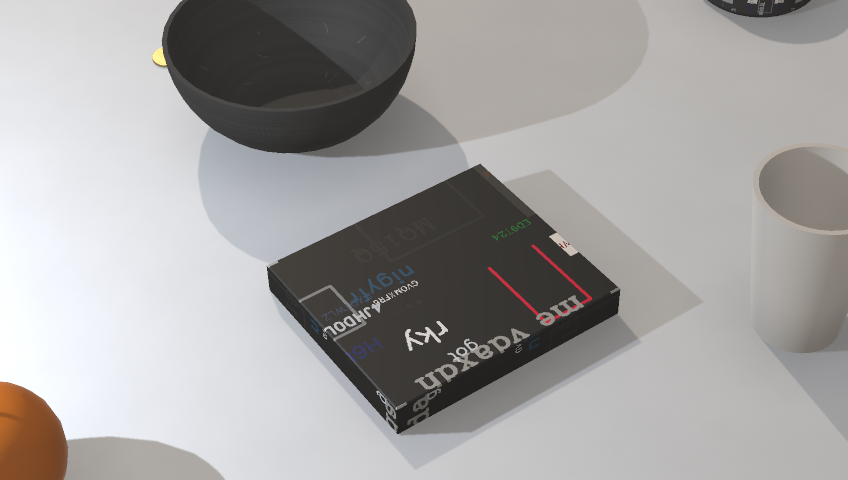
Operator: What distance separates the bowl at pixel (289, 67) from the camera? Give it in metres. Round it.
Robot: approx. 1.03 meters
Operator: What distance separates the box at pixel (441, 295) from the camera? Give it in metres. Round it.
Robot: approx. 0.85 meters
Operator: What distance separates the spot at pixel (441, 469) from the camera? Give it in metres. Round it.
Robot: approx. 0.80 meters
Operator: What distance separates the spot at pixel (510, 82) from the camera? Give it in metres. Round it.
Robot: approx. 1.02 meters
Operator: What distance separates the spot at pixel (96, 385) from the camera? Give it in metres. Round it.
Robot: approx. 0.84 meters
